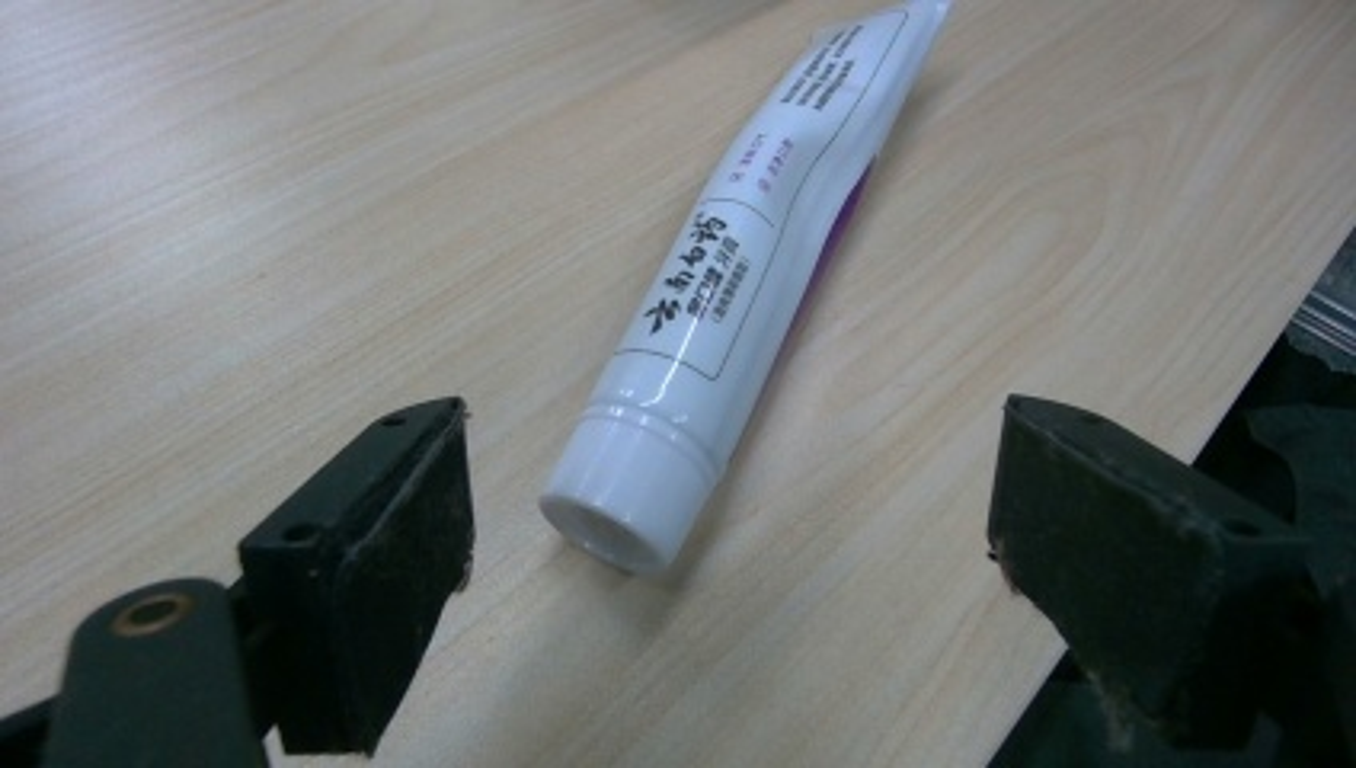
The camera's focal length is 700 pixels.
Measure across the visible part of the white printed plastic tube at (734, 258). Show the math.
Actual size: about 3.0 cm
Edge pixels: (683, 233), (803, 293)
Size in pixels = sqrt((803 - 683)^2 + (293 - 233)^2) = 134 px
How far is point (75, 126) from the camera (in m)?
0.191
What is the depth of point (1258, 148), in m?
0.225
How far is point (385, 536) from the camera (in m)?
0.068
